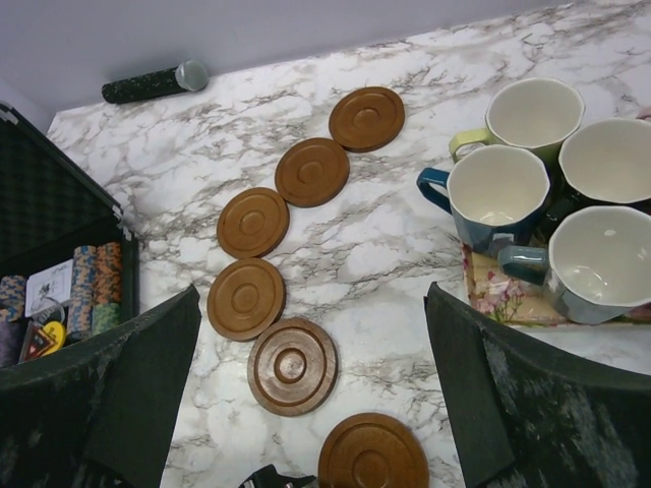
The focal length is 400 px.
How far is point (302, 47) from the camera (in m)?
0.67
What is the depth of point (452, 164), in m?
0.51
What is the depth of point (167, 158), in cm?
68.5
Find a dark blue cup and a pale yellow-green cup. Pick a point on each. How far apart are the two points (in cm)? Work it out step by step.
Dark blue cup: at (498, 187), depth ~ 37.2 cm
Pale yellow-green cup: at (534, 114), depth ~ 38.5 cm
Gap in the image plane ~ 8.4 cm
Depth gap = 38.5 - 37.2 = 1.3 cm
Total distance = sqrt(gap in the image plane**2 + depth gap**2) = sqrt(8.4**2 + 1.3**2) = 8.5 cm
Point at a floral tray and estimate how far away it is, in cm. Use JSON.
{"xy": [514, 302], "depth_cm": 41.4}
